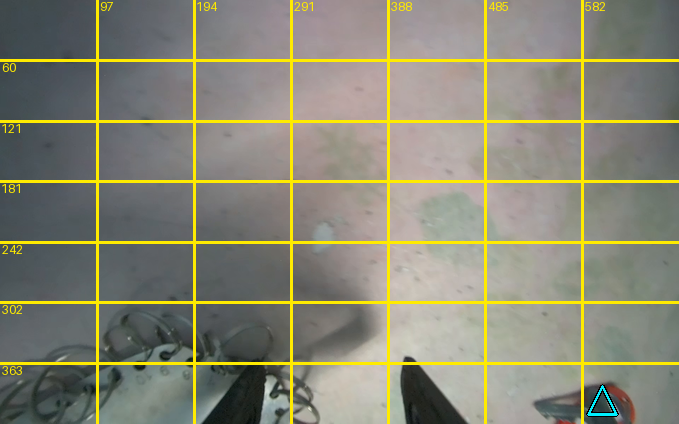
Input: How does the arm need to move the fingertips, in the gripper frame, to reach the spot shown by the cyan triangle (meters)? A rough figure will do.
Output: Right 0.16 metres, then down 0.06 metres, then forward 0.02 metres.
